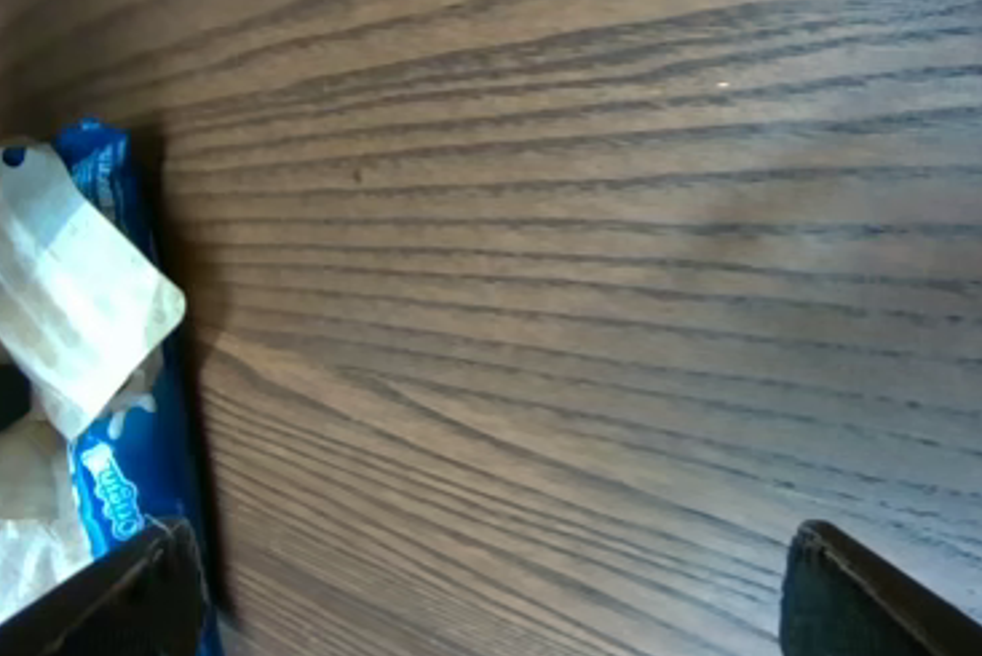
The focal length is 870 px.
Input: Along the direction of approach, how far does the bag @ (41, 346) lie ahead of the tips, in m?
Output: 0.150 m
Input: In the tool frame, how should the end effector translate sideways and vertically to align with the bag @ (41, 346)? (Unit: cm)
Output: 13.4 cm left, 6.3 cm down
